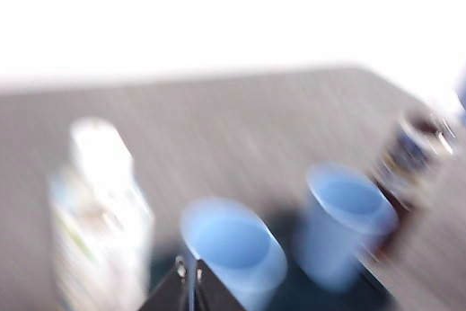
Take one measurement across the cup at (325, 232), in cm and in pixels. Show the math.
Actual size ≈ 13.2 cm
Endpoints: (301, 266), (366, 178)
Apparent size = √((366 − 301)² + (266 − 178)²) = 109 px
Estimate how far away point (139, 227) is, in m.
0.285
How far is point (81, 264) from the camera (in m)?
0.299
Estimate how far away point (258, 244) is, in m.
0.383
